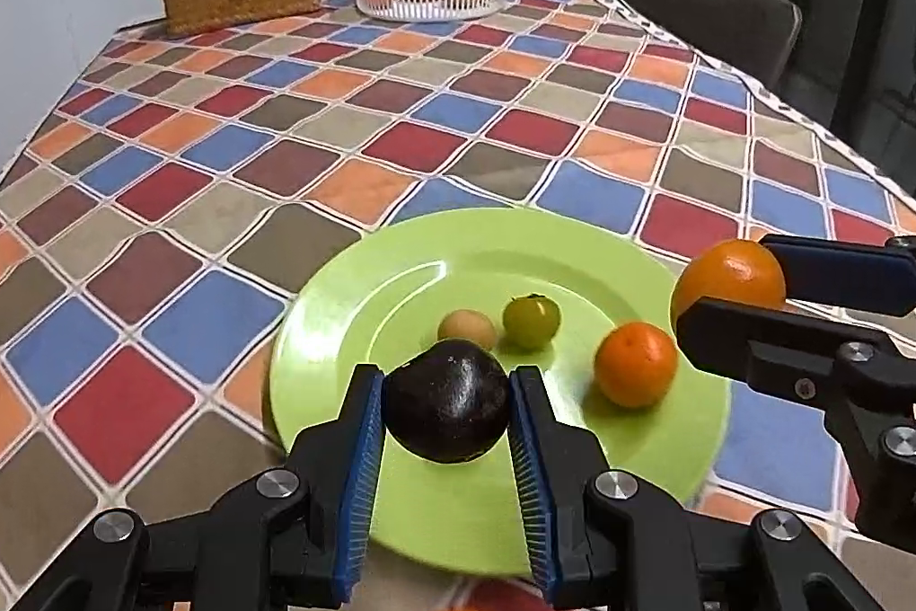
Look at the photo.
- Is the dark avocado over 5 cm across? True or false?
- false
- left or right: which way does the orange at (x=728, y=280) go to reach the small green fruit at (x=531, y=319)?
- left
- Relative to the photo, should the orange at (x=728, y=280) be pushed down or up so it arrives at the dark avocado?
- down
- If the robot picked up the green plate at (x=434, y=260) and set it down at the orange at (x=728, y=280), would the object move farther from the camera or closer to the camera?
- closer
- Going by the image alone, is the orange at (x=728, y=280) on the right or the left of the dark avocado?
- right
- For reaching the green plate at (x=434, y=260), does the dark avocado go up or down in the picture?
- up
- The green plate at (x=434, y=260) is the destination. Which way should the orange at (x=728, y=280) be pushed: left or right?
- left
- Does the orange at (x=728, y=280) have to move farther from or closer to the camera to get to the small green fruit at (x=531, y=319)?
- farther
